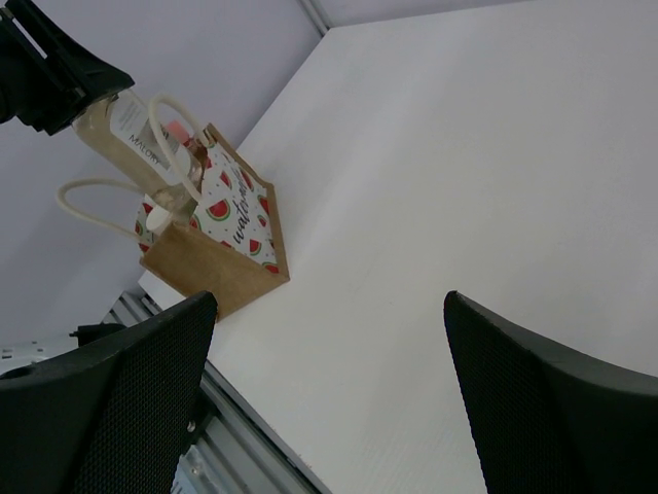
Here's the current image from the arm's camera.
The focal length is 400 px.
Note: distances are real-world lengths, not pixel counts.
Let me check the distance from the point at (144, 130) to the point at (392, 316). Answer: 34.5 centimetres
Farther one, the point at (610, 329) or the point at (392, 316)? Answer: the point at (392, 316)
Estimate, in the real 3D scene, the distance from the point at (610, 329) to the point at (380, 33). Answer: 67.3 centimetres
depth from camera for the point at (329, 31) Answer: 90.4 centimetres
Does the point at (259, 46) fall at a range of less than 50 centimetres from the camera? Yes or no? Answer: no
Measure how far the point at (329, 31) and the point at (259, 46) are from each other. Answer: 16.9 centimetres
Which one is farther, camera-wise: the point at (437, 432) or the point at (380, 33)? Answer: the point at (380, 33)
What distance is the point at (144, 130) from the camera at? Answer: 44.5 centimetres
